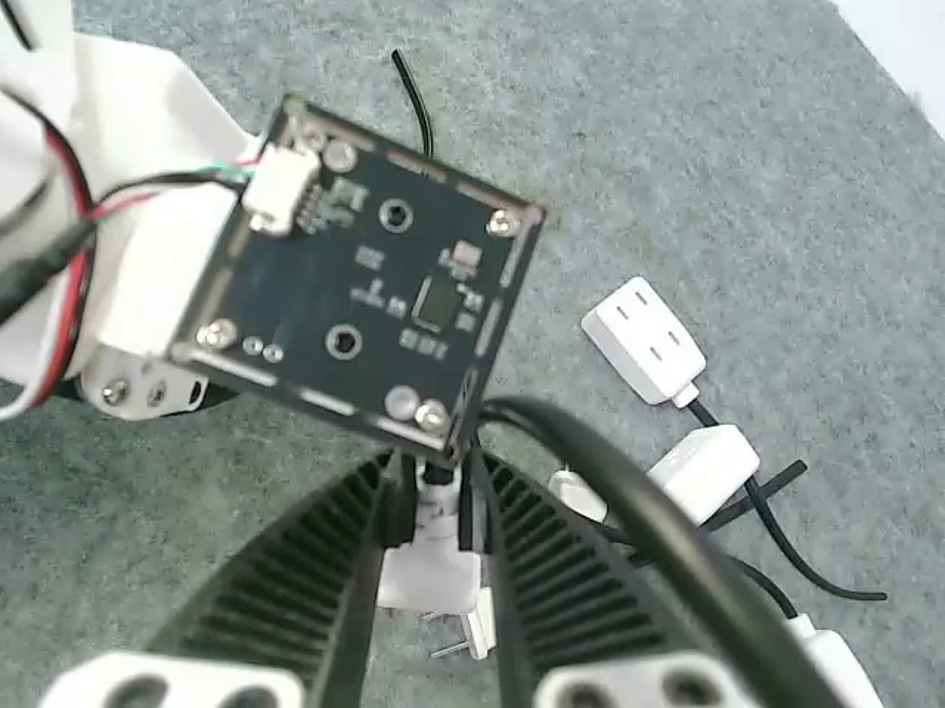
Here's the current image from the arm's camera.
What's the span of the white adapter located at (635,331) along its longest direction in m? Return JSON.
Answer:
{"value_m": 0.056}
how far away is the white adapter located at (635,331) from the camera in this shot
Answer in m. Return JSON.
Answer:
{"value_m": 0.276}
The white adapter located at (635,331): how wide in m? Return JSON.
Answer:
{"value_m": 0.034}
